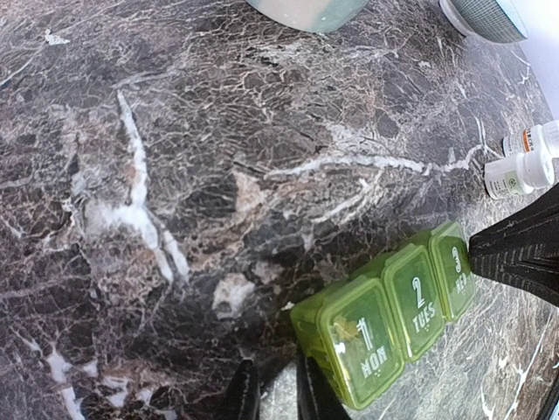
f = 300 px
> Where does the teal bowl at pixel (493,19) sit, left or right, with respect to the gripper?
From what I can see, right.
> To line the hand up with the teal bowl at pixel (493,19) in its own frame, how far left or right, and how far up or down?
It's 18.4 centimeters to the right and 16.6 centimeters up.
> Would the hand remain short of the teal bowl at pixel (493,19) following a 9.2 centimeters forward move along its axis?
yes
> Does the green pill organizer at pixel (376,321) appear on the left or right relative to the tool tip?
That's right.
